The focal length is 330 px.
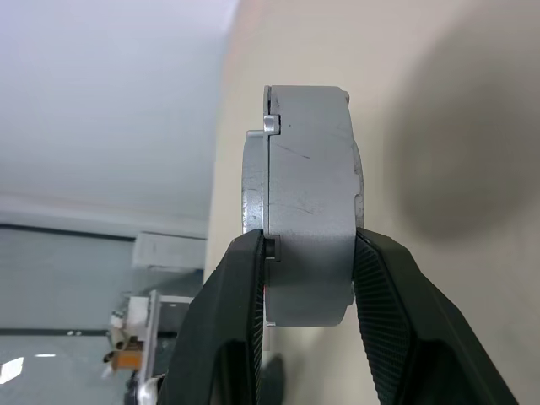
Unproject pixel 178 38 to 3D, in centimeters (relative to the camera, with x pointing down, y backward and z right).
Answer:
(-41.0, -82.6, -21.7)

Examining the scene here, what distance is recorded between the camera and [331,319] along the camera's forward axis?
0.099 meters

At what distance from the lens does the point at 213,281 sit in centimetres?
7.1

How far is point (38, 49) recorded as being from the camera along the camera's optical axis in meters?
0.845

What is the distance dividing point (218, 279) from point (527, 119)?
0.130 metres

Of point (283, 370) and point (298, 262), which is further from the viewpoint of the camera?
point (283, 370)

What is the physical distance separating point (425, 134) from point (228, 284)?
144mm

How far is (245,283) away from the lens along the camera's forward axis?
6.9cm

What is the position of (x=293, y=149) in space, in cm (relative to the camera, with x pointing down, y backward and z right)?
(-1.5, -9.6, 0.8)

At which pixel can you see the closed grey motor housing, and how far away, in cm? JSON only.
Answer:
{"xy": [311, 210], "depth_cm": 9.0}

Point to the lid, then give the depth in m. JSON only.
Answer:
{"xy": [253, 185], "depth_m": 0.098}

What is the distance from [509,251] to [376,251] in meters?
0.080

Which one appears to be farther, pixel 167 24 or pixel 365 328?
pixel 167 24

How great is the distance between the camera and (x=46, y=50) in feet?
2.780

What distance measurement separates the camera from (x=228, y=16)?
0.783 meters

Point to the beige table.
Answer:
(440, 254)

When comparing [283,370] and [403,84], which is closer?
[403,84]

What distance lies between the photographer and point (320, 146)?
0.096 metres

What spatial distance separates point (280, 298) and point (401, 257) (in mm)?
36

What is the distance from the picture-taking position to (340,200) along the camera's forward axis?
9.0 centimetres
